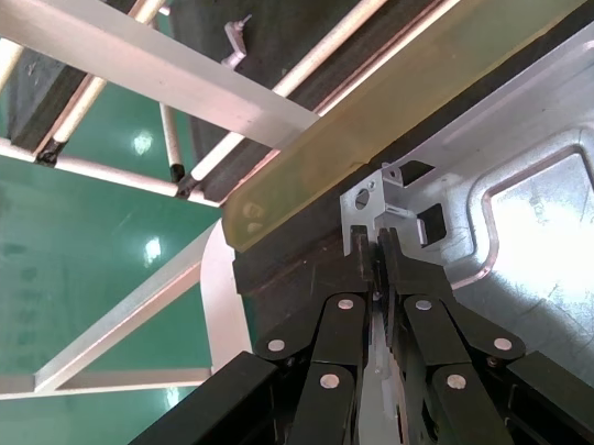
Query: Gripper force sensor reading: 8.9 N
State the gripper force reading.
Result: 8.9 N
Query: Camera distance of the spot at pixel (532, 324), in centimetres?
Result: The spot at pixel (532, 324) appears at a camera distance of 16.8cm.
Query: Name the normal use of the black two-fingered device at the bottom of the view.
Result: Grasping and holding objects
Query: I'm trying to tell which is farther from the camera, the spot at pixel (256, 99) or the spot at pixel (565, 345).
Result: Depth comparison of the spot at pixel (256, 99) and the spot at pixel (565, 345): the farther is the spot at pixel (256, 99).
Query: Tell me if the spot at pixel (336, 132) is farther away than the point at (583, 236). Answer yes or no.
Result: yes
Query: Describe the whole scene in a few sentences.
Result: A black gripper with round silver fasteners points up from the bottom of the view, its tips close to the bracket-like edge of a silver sheet-metal part. A translucent yellowish strip runs diagonally across the upper part of the view, next to dark surfaces and pale bars. On the left, a glossy green floor reflects bright lights beneath a light-coloured frame.
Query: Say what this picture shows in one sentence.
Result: A black two-fingered gripper reaches toward the edge of a shiny stamped metal panel, with a pale frame and a glossy green floor to the left.
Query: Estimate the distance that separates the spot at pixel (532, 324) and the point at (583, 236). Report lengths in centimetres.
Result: distance from the spot at pixel (532, 324) to the point at (583, 236) is roughly 3.7cm
